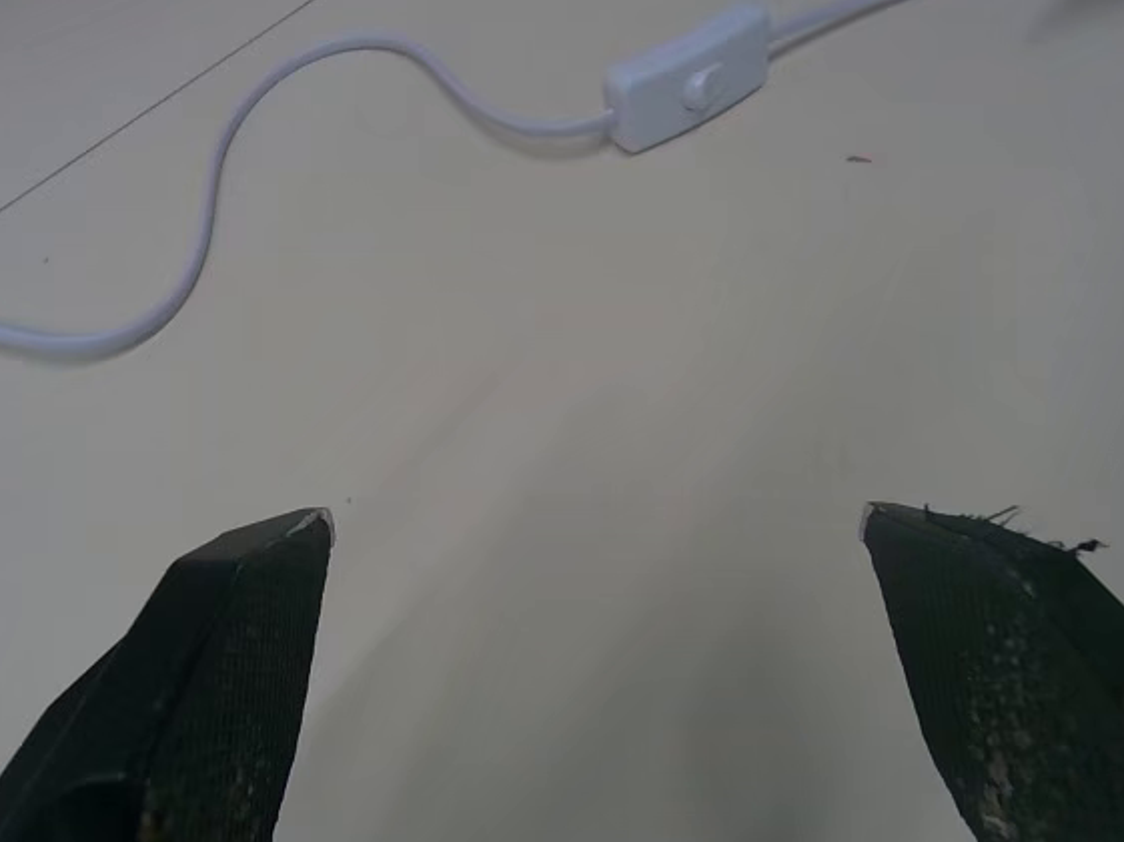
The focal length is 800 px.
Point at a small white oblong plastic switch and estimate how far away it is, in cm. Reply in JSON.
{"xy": [698, 75], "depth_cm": 26.1}
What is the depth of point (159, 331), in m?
0.251
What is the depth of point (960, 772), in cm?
8.0
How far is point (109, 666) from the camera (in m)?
0.064
